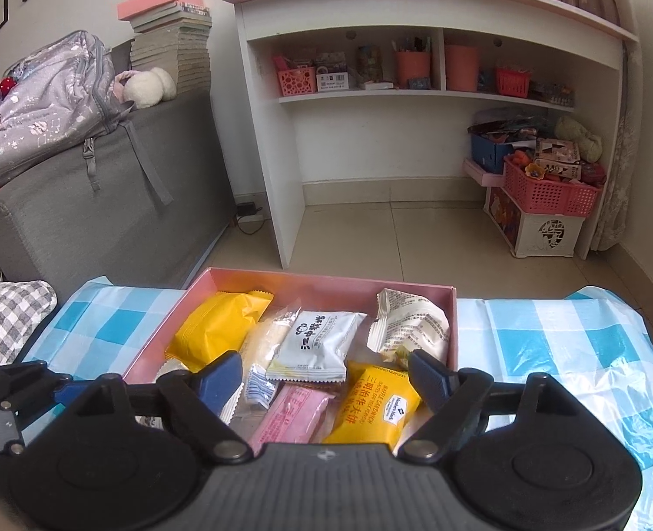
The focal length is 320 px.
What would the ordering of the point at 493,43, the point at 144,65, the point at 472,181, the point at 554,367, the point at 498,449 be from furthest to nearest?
the point at 472,181, the point at 493,43, the point at 144,65, the point at 554,367, the point at 498,449

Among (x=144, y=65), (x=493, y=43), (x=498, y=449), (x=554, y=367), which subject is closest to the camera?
(x=498, y=449)

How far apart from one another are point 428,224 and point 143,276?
87.3 cm

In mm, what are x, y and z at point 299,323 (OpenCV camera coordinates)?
(-22, 48, 265)

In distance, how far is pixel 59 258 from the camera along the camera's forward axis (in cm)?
40.6

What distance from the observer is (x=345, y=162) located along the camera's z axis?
1138 millimetres

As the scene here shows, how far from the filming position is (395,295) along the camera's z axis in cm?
25.7

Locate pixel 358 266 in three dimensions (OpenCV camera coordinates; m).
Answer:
(0.089, 0.003, 0.909)

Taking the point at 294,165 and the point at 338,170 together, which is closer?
the point at 294,165

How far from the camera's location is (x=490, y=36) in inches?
30.33

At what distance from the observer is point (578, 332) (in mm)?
250

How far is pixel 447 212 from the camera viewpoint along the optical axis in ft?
3.624

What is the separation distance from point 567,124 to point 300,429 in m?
1.039

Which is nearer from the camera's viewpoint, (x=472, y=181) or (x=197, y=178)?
(x=197, y=178)

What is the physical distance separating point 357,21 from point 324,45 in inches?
14.99

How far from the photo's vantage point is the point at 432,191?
115.7 cm

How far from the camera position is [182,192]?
79.7 centimetres

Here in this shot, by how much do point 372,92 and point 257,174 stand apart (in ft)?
1.714

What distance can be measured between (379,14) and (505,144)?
547 mm

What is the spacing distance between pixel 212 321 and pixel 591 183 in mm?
969

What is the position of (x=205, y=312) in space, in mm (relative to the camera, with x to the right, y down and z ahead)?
(-107, 41, 270)

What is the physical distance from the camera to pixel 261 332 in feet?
0.888

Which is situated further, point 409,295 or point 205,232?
point 205,232
